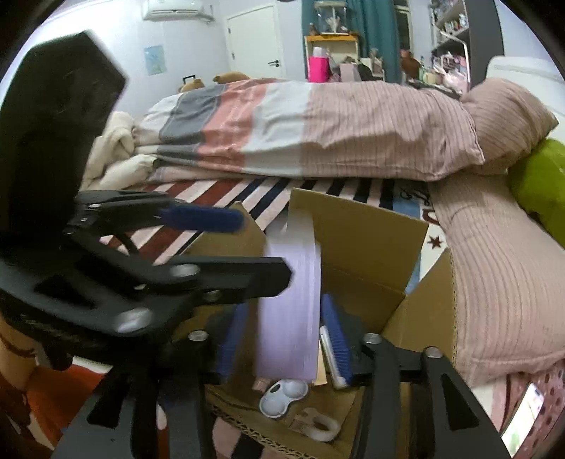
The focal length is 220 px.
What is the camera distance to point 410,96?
1.180 feet

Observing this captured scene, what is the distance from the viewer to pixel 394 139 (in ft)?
1.244

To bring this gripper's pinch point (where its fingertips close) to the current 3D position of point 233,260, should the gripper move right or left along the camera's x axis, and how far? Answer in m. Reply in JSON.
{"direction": "left", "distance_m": 0.018}

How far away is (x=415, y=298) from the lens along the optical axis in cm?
15.0

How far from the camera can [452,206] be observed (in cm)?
35.0

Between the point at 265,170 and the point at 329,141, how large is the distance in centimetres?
18.4

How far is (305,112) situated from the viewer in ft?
1.565

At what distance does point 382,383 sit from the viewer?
0.168 feet

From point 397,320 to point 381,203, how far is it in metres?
0.351

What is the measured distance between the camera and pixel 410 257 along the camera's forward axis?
164 millimetres

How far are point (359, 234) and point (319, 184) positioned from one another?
38.5cm

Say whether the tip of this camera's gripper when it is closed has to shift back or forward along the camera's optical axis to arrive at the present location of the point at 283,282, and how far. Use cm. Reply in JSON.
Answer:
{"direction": "back", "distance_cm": 4.2}

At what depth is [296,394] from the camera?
0.632ft

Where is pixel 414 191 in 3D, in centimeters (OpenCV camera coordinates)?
(33.8, -12.6, 47.2)

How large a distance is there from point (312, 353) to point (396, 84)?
62.8 centimetres

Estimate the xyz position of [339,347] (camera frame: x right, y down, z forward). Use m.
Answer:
(0.022, 0.042, 0.076)

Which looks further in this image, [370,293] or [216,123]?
[216,123]

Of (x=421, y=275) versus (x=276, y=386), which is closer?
(x=276, y=386)

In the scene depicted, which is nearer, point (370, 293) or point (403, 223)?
point (403, 223)

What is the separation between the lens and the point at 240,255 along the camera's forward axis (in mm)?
192

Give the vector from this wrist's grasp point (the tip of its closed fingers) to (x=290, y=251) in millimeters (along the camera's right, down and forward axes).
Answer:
(4, -30, 2)

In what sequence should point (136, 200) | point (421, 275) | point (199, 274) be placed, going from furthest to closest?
point (421, 275) → point (136, 200) → point (199, 274)

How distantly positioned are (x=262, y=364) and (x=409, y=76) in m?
2.445

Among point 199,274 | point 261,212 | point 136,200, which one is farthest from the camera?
point 261,212

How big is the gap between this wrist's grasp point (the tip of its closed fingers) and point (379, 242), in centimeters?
10.1

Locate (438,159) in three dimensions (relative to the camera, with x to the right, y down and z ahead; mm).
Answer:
(323, -170, 342)

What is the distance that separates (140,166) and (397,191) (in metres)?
0.794
